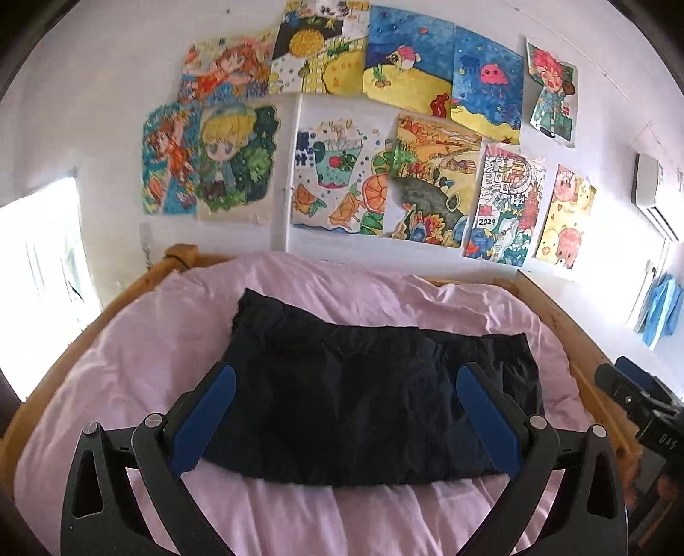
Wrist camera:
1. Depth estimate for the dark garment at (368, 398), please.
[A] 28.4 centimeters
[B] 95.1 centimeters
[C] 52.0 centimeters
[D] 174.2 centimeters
A
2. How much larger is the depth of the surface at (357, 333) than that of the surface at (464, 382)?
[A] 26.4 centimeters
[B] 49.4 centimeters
A
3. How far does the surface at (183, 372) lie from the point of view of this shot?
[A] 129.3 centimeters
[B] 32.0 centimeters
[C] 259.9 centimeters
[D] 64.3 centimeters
B
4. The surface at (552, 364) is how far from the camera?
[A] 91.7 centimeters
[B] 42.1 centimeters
B
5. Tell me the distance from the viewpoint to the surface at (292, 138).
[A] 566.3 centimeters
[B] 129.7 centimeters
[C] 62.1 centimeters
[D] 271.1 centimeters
C
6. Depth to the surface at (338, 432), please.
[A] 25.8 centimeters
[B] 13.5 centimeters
A
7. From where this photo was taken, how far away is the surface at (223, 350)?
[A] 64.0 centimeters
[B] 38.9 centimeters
B
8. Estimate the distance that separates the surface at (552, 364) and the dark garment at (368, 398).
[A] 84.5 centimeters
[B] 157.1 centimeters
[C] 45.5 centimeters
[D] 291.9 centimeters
C
